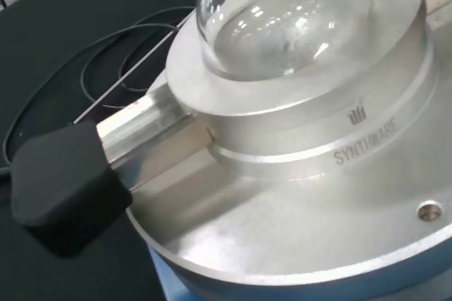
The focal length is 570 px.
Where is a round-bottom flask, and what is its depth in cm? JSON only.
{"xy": [290, 9], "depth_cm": 16.1}
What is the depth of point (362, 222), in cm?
14.4
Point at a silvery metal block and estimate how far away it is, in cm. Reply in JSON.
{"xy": [308, 132], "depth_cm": 15.0}
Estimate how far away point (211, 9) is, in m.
0.17
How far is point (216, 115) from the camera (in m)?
0.15
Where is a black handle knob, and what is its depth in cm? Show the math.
Pixel: (66, 188)
Edge pixels: (13, 217), (110, 167)
Size in pixels = √((110 − 13)² + (217 − 167)²) = 109 px
Real size ≈ 3.0 cm
Depth = focal length × real size / size in pixels = 570 × 3.0 / 109 = 15.7 cm
